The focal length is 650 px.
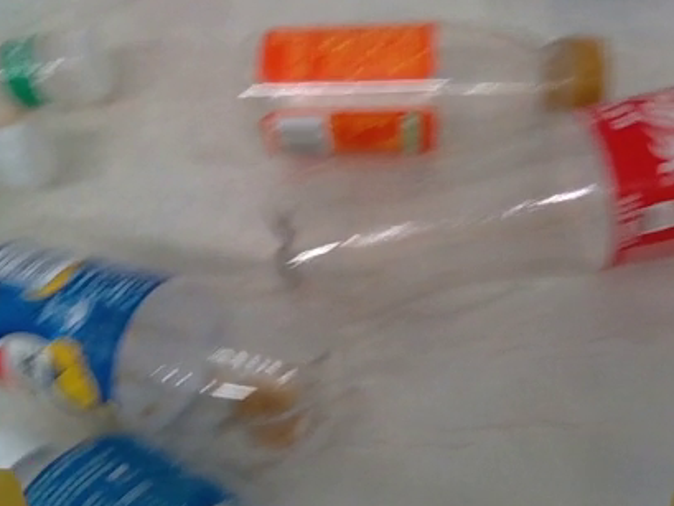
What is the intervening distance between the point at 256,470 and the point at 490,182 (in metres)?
0.15

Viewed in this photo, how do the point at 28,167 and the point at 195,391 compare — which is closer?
the point at 195,391

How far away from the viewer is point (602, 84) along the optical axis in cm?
27.1

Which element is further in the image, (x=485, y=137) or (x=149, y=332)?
(x=485, y=137)

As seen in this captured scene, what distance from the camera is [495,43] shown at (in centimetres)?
28.1

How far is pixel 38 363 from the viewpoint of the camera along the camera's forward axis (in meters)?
0.22

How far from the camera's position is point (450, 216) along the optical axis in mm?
279

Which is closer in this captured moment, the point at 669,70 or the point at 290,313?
the point at 290,313

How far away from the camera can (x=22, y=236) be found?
33.2cm

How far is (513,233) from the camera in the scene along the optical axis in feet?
0.85

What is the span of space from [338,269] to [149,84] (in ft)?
0.63

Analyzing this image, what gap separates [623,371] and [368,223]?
0.401ft

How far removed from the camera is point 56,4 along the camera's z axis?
0.47 metres

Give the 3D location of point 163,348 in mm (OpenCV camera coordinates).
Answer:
(-56, 31, 210)

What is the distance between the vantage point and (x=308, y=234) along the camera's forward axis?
0.978 ft

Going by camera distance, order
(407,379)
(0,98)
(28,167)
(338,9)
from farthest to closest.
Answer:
1. (338,9)
2. (0,98)
3. (28,167)
4. (407,379)

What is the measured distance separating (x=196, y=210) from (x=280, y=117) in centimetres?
7.0

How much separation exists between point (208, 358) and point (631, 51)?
0.27 m

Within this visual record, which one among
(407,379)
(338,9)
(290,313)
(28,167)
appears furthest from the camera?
(338,9)

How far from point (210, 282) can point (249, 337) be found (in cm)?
8.6

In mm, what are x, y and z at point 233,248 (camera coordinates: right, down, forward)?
(-48, -2, 302)

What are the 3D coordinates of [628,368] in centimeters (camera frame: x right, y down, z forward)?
(10.6, 4.2, 23.4)

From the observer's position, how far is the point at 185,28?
1.380 feet
